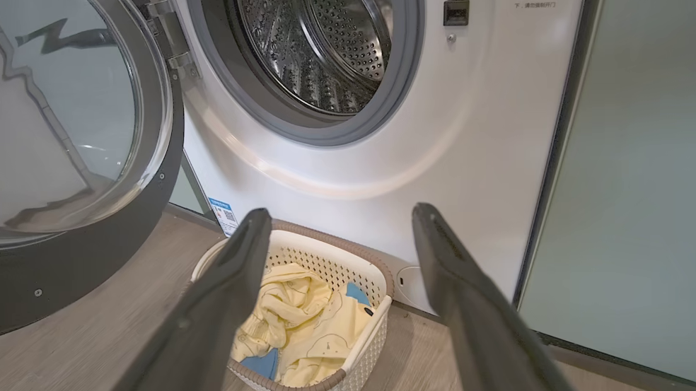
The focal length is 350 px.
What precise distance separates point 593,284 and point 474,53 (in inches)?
11.06

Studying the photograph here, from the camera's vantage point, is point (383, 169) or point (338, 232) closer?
point (383, 169)

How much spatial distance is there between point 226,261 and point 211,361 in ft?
0.072

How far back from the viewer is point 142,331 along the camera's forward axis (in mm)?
662

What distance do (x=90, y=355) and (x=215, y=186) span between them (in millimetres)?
383

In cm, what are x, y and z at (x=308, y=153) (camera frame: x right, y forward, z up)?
(-5.9, 50.7, 6.1)

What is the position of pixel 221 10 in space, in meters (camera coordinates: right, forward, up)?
(-0.174, 0.455, 0.255)

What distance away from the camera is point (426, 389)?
0.511 meters

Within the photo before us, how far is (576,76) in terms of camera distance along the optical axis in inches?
10.41

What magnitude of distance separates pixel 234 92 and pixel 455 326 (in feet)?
1.622

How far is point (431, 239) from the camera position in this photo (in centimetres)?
9.0

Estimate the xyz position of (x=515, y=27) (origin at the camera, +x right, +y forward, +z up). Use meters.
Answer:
(0.131, 0.262, 0.132)

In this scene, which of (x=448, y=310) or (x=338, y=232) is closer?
(x=448, y=310)

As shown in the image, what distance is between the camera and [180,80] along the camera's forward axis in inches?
20.39

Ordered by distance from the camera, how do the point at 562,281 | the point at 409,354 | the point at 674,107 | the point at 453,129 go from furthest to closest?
the point at 409,354
the point at 562,281
the point at 453,129
the point at 674,107

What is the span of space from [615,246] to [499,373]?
36.0 centimetres

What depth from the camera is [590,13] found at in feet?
0.772

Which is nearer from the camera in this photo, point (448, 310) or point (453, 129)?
point (448, 310)

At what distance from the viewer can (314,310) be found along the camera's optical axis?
577 mm

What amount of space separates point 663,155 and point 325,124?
1.150ft

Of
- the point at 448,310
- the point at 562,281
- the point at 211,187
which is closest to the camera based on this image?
the point at 448,310

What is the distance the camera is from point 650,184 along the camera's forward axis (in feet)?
0.940

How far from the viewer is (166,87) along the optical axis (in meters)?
0.481
